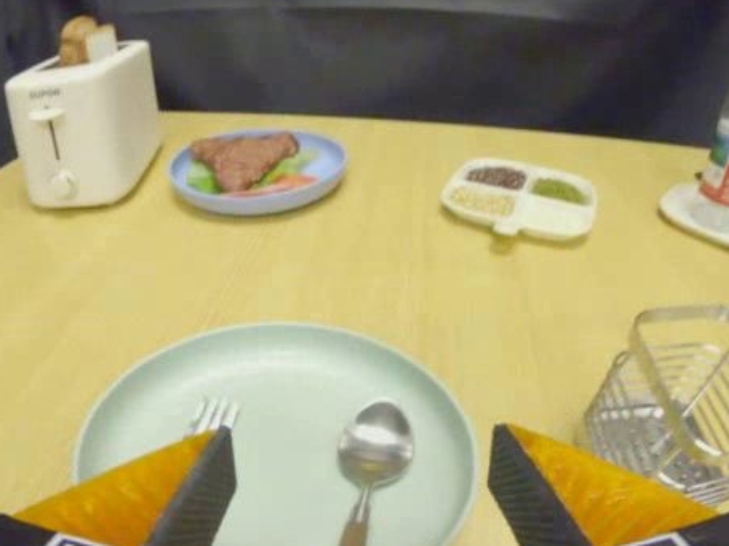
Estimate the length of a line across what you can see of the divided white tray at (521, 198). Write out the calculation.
True span ≈ 16.0 cm
Edges: (444, 186), (595, 214)
Span in pixels = √((595 - 444)² + (214 - 186)²) = 154 px
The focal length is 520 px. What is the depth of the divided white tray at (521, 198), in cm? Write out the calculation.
Depth = focal length · true span / span in pixels = 520 · 16.0 / 154 = 54.0 cm
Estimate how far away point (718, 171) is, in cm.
45.5
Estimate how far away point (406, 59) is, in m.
0.86
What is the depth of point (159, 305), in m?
0.36
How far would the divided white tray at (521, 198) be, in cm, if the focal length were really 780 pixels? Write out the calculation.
Depth = focal length · true span / span in pixels = 780 · 16.0 / 154 = 81.0 cm
